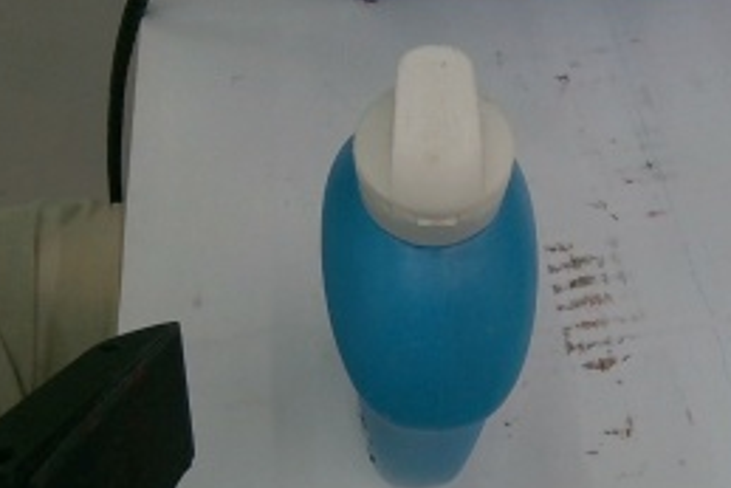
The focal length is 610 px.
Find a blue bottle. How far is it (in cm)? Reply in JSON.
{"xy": [430, 221], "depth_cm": 12.1}
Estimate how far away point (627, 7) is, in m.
0.394
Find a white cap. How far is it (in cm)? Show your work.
Pixel: (433, 148)
Opposite edges: (387, 230), (476, 93)
Apparent size = sqrt((476 - 387)^2 + (230 - 93)^2) = 163 px
True size: about 3.2 cm
Distance = focal length * true size / apparent size = 610 * 3.2 / 163 = 12.0 cm
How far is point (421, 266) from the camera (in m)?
0.132
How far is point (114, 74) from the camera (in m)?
0.432
